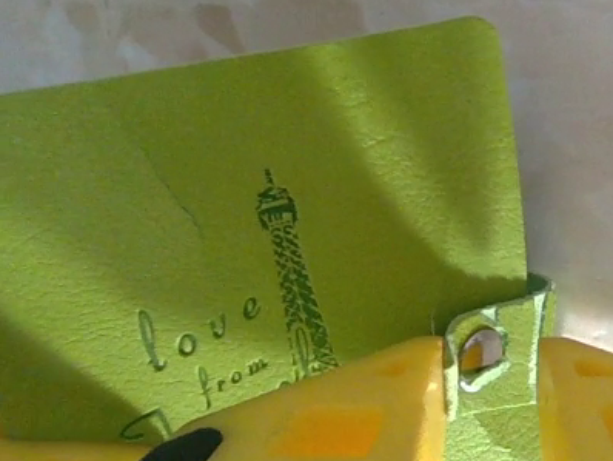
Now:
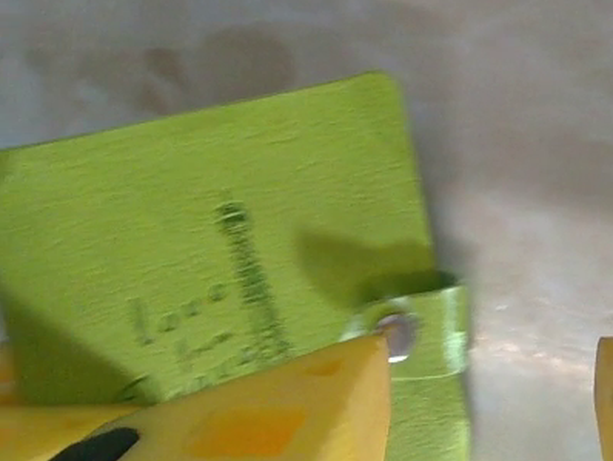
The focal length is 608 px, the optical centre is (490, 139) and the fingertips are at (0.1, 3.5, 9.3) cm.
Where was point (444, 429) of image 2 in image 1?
out of view
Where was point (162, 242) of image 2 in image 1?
[183, 238]
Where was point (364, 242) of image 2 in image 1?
[442, 249]
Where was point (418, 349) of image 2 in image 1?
[501, 371]
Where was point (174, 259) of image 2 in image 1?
[198, 261]
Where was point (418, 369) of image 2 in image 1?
[499, 397]
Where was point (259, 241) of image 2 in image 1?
[309, 241]
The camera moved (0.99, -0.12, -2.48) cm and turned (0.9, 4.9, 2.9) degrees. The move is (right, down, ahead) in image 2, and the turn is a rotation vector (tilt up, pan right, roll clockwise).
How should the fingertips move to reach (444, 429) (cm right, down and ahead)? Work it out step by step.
Match in image 1: out of view, so can't triangulate
Estimated depth ~ 13.5 cm
Right of the camera = (x - centre x) * depth / focal length = (444 - 490) * 13.5 / 608 = -1.0 cm
Down from the camera = (y - centre y) * depth / focal length = (429 - 139) * 13.5 / 608 = 6.4 cm
Offset = (right, down, depth) - fingertips = (-1.0, 6.4, 13.5) - (0.1, 3.5, 9.3) = (-1.1, 2.9, 4.2) cm
Between the fingers? no
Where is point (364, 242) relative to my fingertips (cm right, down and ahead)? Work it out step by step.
Match in image 1: (442, 249)
Lens distortion: small
Without the rotation = (442, 249) rotated by (-0.9, -4.9, -2.9) degrees = (395, 264)
Disparity in x = 395 - 364 = 31 px
Pixels from centre = 395 - 490 = -95 px
Depth = (focal length * move right - pixels from centre * move ahead) / disparity = (608 * 0.99 - (-95) * (-2.48)) / 31 = (601.92 - 235.6) / 31 = 366.32 / 31 = 11.8 cm
Right of the camera = (x - centre x) * depth / focal length = (364 - 490) * 11.8 / 608 = -2.4 cm
Down from the camera = (y - centre y) * depth / focal length = (242 - 139) * 11.8 / 608 = 2.0 cm
Offset = (right, down, depth) - fingertips = (-2.4, 2.0, 11.8) - (0.1, 3.5, 9.3) = (-2.5, -1.5, 2.5) cm
Between the fingers? no
